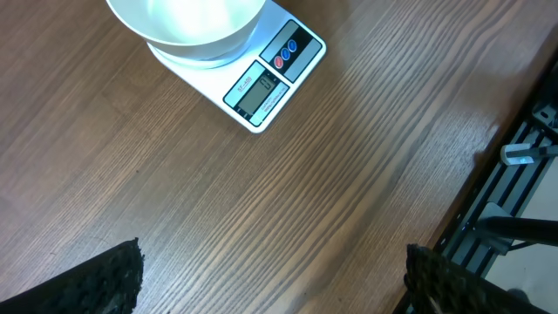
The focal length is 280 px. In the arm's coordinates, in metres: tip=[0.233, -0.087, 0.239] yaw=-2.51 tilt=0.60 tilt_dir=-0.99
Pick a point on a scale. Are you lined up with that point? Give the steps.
Scale: pixel (248, 79)
Where the gripper would land, going straight down: (271, 214)
Offset right in the picture ≈ -0.031 m
Offset up in the picture ≈ 0.163 m
Picture right, in the arm's axes = (cos(yaw), sin(yaw)) = (cos(-2.51), sin(-2.51)) = (-0.807, -0.590)
Picture up, in the arm's axes = (-sin(yaw), cos(yaw)) = (0.590, -0.807)
Move = offset right * picture right + offset up * picture up = -0.031 * (-0.807, -0.590) + 0.163 * (0.590, -0.807) = (0.121, -0.113) m
Goal = tip + move = (0.233, -0.087) + (0.121, -0.113) = (0.354, -0.200) m
Distance to move = sqrt(0.121^2 + (-0.113)^2) = 0.166 m
Lined up (within 0.02 m)? 0.166 >= 0.02, so no
